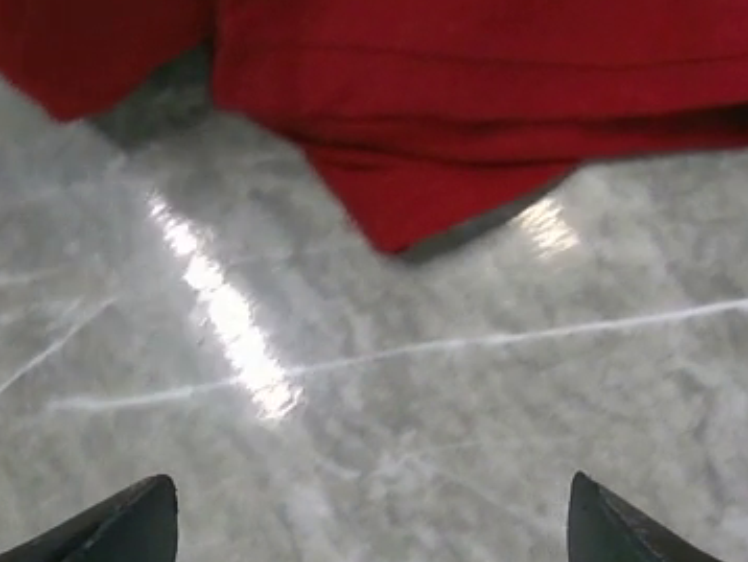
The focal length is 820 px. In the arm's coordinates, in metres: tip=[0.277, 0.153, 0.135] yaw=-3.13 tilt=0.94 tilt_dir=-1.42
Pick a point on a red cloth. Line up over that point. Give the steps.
Red cloth: pixel (448, 55)
Going straight down, the gripper lands at: (455, 471)
Error right in the image: about 0.001 m
Error up in the image: about 0.128 m
Image right, in the arm's axes = (cos(yaw), sin(yaw)) = (cos(-3.13), sin(-3.13)) = (-1.000, -0.012)
Image up, in the arm's axes = (-sin(yaw), cos(yaw)) = (0.012, -1.000)
Move = error right * image right + error up * image up = 0.001 * (-1.000, -0.012) + 0.128 * (0.012, -1.000) = (0.001, -0.128) m
Target = tip + move = (0.277, 0.153) + (0.001, -0.128) = (0.278, 0.025) m
Distance to move = sqrt(0.001^2 + (-0.128)^2) = 0.128 m
Lined up already (within 0.02 m)? 0.128 >= 0.02, so no
